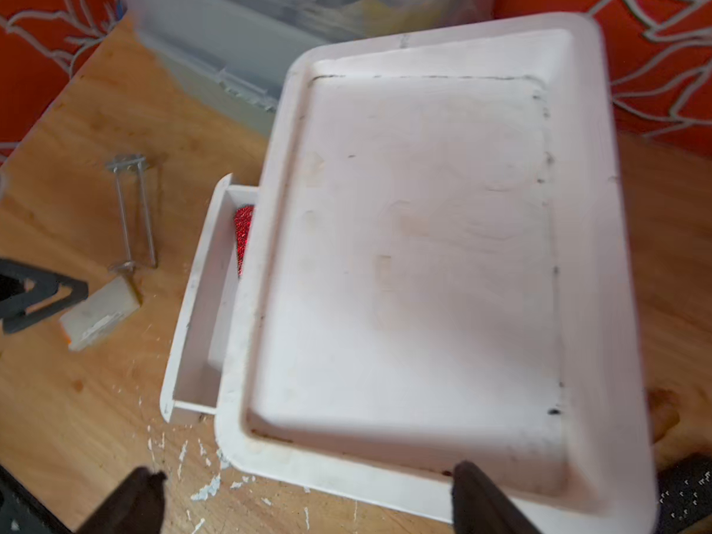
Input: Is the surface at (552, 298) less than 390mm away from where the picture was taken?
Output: yes
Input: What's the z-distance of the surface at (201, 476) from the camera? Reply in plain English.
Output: Relative to the camera, the surface at (201, 476) sits at a depth of 430mm.
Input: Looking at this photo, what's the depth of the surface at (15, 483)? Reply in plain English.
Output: In this image, the depth of the surface at (15, 483) is roughly 437mm.
